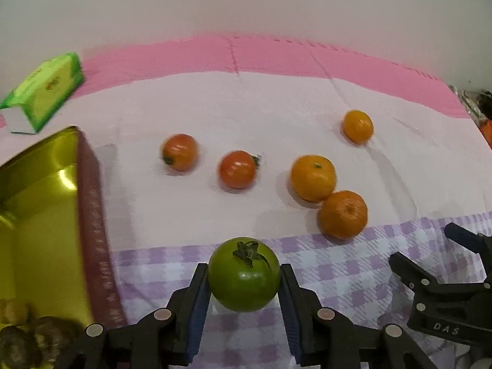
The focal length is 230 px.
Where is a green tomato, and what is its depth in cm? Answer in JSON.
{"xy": [244, 275], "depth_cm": 9.7}
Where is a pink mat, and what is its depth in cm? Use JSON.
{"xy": [284, 55], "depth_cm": 32.8}
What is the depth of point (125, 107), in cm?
24.0
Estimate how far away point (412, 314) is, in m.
0.113
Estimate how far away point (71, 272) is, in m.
0.147
